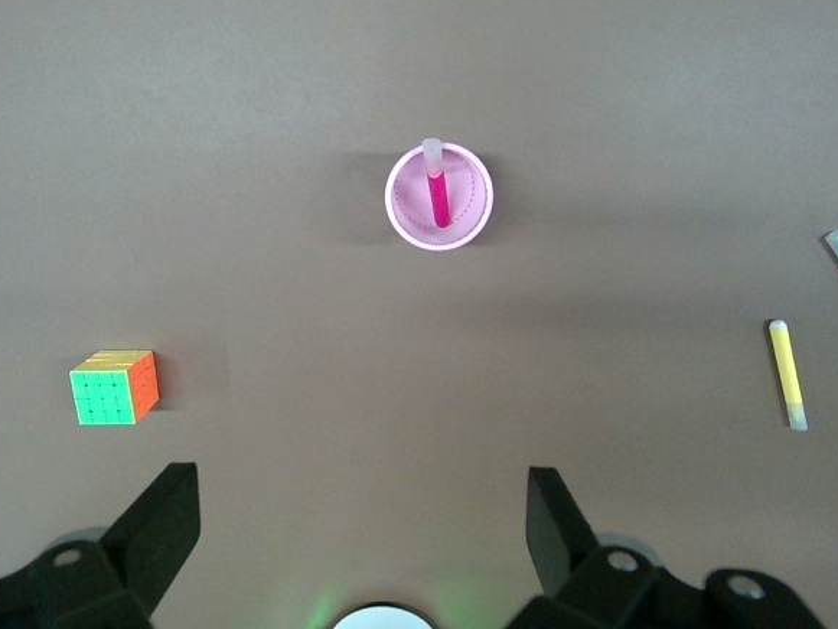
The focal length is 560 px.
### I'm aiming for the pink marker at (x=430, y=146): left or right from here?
Right

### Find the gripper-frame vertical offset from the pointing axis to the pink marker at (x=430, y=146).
0.150 m up

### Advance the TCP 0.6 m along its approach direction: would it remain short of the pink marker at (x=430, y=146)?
No

